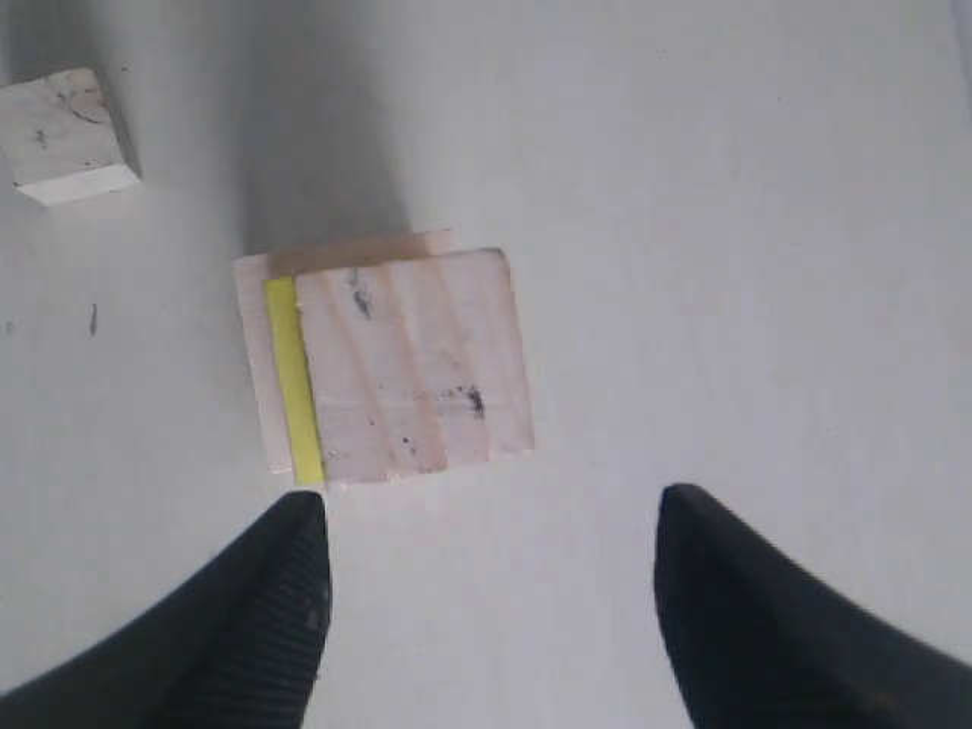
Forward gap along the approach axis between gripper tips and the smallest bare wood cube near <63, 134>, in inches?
8.5 in.
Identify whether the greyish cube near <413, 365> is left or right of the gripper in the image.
Left.
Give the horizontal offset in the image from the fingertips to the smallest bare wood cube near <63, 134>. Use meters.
Left: 0.170 m.
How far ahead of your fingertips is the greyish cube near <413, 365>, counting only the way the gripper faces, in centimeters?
6.4 cm.
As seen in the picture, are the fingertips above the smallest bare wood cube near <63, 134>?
No.
